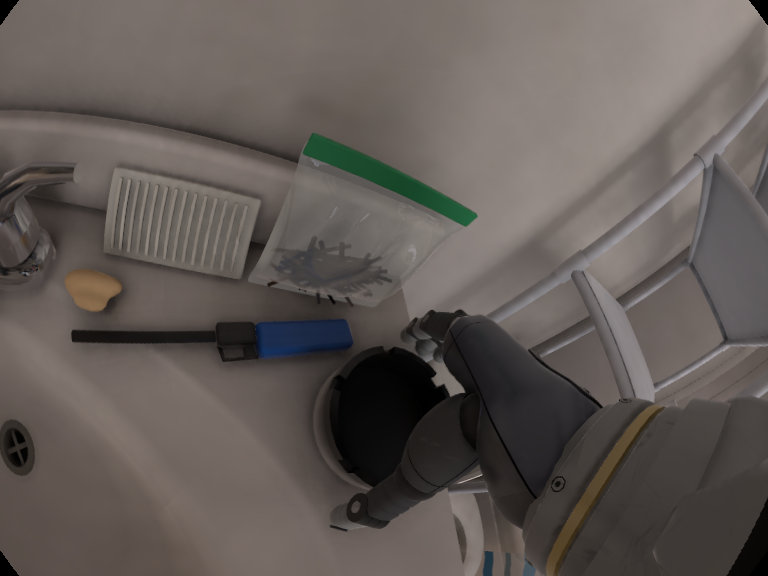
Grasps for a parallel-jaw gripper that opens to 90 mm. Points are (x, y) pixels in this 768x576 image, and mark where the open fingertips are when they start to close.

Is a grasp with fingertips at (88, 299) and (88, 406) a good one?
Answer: No

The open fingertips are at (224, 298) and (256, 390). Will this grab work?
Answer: Yes

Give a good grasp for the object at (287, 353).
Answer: [[226, 308], [234, 382]]

